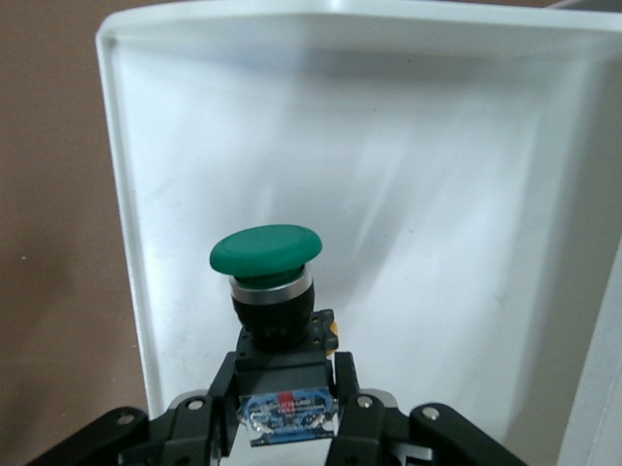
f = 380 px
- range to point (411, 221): 23 centimetres
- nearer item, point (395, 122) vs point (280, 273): Point (280, 273)
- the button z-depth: 13 centimetres
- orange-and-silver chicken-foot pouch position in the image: No orange-and-silver chicken-foot pouch in this image
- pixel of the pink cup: Not in this picture
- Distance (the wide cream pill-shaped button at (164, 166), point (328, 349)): No wide cream pill-shaped button in this image
